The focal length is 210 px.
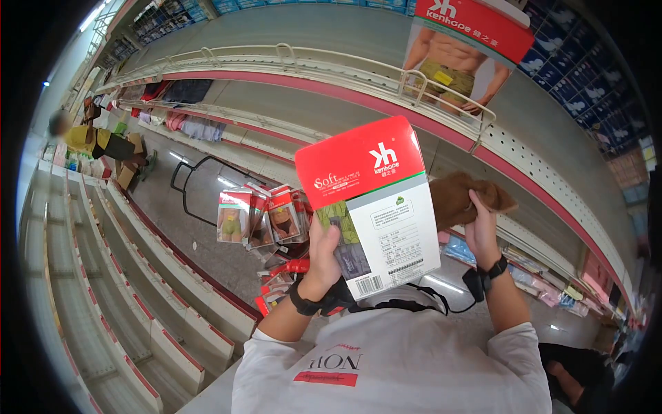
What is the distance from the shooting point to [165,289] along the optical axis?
980 millimetres

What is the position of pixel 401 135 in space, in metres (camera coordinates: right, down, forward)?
(0.061, -0.085, 0.201)

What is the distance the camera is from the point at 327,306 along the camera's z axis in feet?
1.124

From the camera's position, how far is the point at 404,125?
0.646ft

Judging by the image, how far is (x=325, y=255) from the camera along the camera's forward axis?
0.238m

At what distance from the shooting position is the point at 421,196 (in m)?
0.230

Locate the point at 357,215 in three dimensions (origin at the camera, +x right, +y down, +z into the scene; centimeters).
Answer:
(1.7, -0.4, 23.3)

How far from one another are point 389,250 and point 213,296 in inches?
58.15

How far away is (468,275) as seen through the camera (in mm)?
330

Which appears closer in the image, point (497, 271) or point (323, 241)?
point (323, 241)

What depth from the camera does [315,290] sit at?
28.5 centimetres

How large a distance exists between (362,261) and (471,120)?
0.884ft

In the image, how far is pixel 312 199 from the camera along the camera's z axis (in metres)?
0.222

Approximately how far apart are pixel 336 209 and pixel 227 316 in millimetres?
1434

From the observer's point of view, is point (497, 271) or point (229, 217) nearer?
point (497, 271)

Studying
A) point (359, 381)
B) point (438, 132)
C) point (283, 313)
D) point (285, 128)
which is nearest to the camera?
point (359, 381)

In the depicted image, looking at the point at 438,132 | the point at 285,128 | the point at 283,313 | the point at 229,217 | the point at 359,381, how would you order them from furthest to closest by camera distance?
the point at 229,217, the point at 285,128, the point at 283,313, the point at 438,132, the point at 359,381

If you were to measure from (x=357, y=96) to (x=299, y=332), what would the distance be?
42.1 cm

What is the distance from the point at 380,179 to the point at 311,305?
0.207 meters

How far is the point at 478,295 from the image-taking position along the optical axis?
32.4 cm

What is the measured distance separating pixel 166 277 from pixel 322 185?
1.736 metres

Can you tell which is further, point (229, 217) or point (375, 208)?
point (229, 217)

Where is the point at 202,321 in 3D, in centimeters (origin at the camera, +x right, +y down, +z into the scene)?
(-83.6, 61.4, 95.8)
